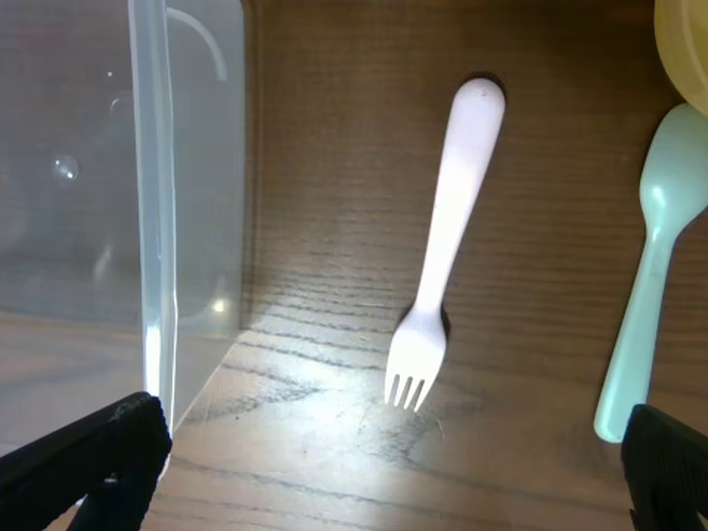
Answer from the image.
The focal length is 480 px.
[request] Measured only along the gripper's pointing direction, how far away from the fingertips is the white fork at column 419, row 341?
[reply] 11.7 centimeters
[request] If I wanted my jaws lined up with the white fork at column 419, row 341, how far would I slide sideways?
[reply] right: 1.4 centimeters
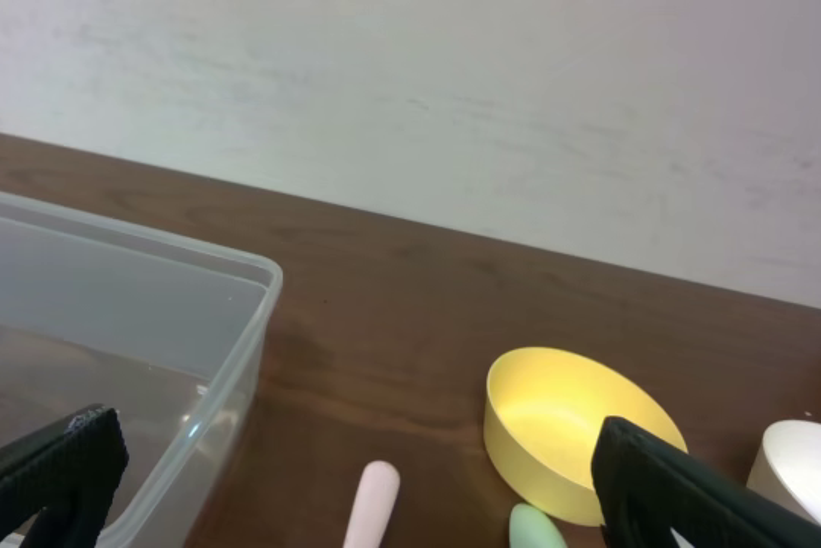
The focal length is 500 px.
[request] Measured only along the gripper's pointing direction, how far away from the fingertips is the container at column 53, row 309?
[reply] 21.2 centimeters
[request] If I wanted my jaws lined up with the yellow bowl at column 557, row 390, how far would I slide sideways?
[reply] right: 14.9 centimeters
